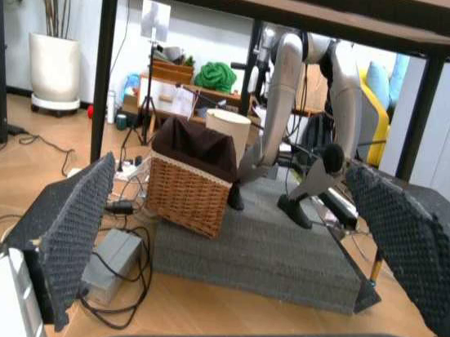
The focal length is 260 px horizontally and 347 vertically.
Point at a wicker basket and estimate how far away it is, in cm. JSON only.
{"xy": [189, 197], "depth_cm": 97.3}
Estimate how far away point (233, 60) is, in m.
2.539
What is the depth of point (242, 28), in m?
2.478
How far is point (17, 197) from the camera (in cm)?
117.9
